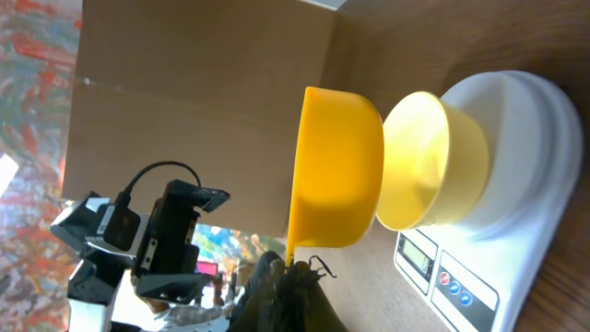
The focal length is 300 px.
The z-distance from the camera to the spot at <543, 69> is 23.6 cm.
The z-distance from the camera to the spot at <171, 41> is 91.0 cm.
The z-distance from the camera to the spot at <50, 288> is 244.8 cm.
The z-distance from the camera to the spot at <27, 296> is 243.9 cm.
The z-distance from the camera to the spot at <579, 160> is 19.2 cm.
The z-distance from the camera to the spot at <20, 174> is 216.8 cm.
